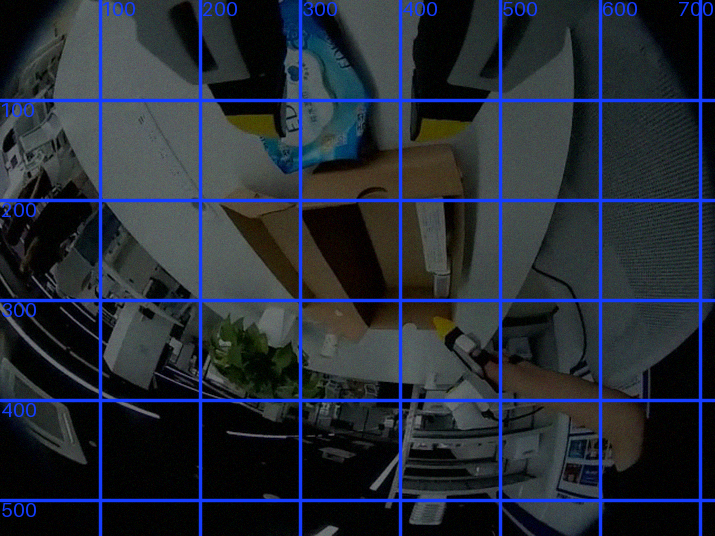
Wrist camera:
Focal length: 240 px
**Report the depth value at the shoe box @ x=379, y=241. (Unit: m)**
0.362 metres

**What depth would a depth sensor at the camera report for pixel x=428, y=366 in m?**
0.928 metres

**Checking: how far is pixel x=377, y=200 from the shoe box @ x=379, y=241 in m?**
0.080 metres

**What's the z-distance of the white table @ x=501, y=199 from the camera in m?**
0.254 metres

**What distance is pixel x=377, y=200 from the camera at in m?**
0.302 metres

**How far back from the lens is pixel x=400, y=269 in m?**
0.405 metres

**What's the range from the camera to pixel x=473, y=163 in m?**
0.230 metres

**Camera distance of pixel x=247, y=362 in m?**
0.553 metres

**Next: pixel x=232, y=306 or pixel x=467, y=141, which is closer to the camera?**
pixel x=467, y=141

